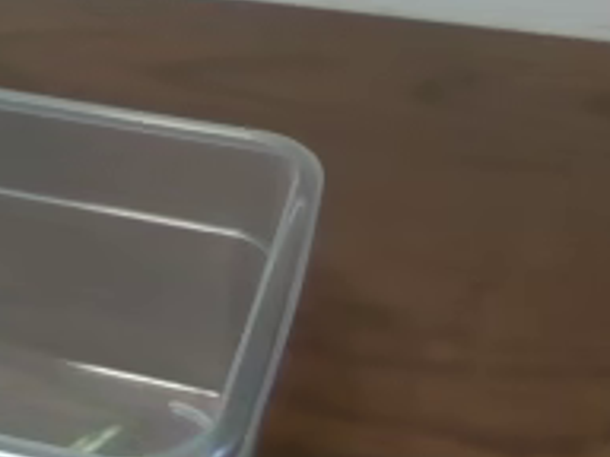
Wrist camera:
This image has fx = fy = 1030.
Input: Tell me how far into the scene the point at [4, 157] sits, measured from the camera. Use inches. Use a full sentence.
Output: Seen from the camera, the point at [4, 157] lies at a depth of 12.3 in.
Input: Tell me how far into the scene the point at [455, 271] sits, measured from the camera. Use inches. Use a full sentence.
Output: Seen from the camera, the point at [455, 271] lies at a depth of 16.3 in.
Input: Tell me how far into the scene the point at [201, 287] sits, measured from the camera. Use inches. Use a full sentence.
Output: Seen from the camera, the point at [201, 287] lies at a depth of 12.8 in.
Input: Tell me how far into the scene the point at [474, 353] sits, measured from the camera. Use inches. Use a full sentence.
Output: Seen from the camera, the point at [474, 353] lies at a depth of 14.8 in.
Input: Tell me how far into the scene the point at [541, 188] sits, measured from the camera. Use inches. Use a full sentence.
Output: Seen from the camera, the point at [541, 188] lies at a depth of 18.6 in.
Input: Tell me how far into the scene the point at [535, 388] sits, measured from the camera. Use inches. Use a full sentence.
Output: Seen from the camera, the point at [535, 388] lies at a depth of 14.4 in.
